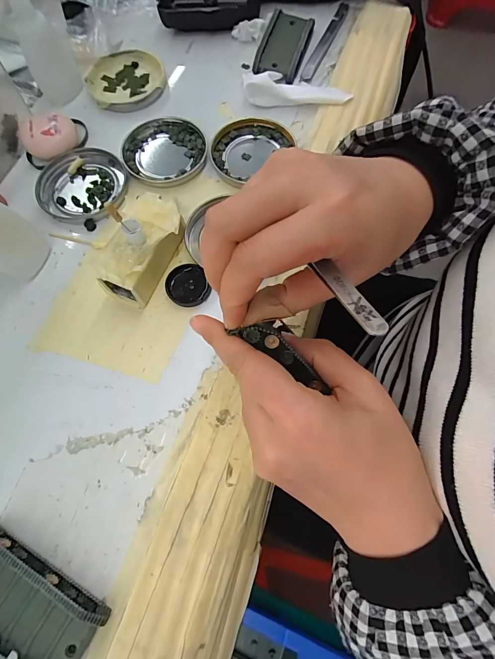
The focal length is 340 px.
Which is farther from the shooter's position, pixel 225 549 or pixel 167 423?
pixel 167 423

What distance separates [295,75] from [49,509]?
438 millimetres

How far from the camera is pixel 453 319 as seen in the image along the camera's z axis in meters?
0.197

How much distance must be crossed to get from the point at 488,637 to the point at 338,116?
384mm

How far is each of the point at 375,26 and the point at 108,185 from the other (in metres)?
0.352

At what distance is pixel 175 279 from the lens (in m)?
0.273

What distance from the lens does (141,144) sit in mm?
329

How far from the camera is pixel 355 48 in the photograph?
1.180 feet

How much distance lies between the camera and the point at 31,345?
10.28 inches

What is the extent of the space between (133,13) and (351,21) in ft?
0.834

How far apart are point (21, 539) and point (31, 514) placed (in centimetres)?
1.5

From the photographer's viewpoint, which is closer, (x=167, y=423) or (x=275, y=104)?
(x=167, y=423)

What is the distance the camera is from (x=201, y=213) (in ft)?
0.945

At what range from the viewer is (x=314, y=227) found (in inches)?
5.30

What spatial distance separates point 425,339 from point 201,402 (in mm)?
158

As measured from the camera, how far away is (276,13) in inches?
14.20

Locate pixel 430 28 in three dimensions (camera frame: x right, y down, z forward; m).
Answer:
(0.889, -1.466, 1.634)

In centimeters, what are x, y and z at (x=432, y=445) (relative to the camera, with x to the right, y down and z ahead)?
(9.6, 6.0, 17.4)

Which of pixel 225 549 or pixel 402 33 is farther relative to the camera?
pixel 402 33

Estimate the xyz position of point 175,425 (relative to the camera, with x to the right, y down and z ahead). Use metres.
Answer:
(-0.051, 0.068, 0.238)

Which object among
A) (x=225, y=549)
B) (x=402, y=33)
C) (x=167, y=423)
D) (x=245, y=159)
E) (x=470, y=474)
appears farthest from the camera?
(x=402, y=33)

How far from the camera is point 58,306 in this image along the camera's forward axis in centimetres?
27.3

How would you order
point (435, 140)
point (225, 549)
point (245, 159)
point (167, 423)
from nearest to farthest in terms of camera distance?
1. point (435, 140)
2. point (225, 549)
3. point (167, 423)
4. point (245, 159)
